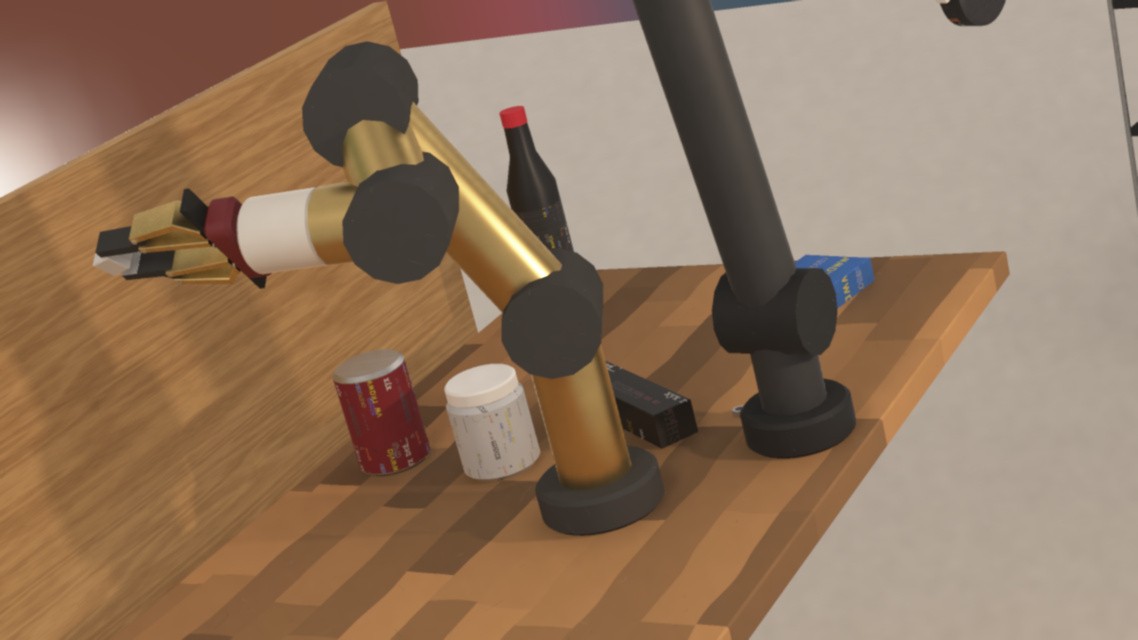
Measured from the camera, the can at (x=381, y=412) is 1.9 m away.
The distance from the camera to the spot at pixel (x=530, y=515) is 1.7 m.
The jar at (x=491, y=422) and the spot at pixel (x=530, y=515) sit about 0.1 m from each other.
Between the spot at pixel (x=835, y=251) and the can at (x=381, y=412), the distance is 2.6 m.
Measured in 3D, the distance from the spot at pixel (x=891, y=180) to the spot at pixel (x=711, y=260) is 0.6 m.
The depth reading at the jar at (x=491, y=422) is 1.8 m.
